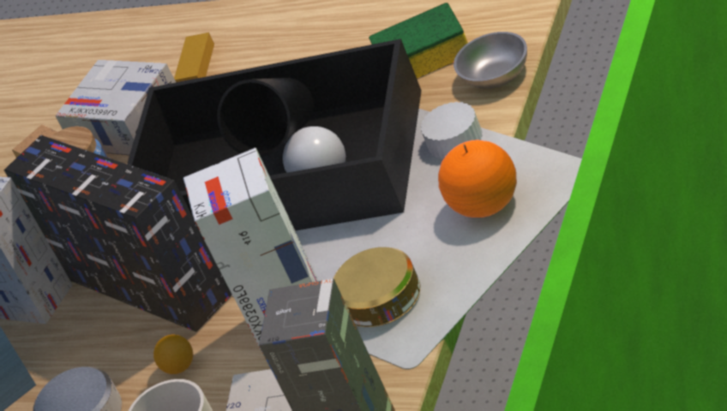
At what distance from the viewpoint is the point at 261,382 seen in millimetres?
2060

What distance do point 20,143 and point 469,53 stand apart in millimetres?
538

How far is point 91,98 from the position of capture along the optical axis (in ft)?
8.089

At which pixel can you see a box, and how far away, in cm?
(113, 101), 244.7 cm

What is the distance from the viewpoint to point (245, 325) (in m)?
2.171

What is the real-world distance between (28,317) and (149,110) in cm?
27.3

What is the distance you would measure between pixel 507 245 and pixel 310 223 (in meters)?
0.231

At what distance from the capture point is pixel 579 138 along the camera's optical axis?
3.606m

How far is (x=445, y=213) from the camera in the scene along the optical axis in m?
2.198

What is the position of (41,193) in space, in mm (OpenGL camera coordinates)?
(-331, 12, -2197)

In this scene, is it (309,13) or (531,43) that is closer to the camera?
(531,43)

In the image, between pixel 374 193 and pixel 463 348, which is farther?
pixel 463 348

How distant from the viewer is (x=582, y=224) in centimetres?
148.5

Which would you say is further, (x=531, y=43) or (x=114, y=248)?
(x=531, y=43)

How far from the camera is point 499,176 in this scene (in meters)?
2.129

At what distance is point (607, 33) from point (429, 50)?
1.477m

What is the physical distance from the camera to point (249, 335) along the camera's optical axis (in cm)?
215.9

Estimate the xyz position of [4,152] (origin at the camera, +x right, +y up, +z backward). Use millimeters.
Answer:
(-428, 63, -2544)

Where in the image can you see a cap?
(450, 128)
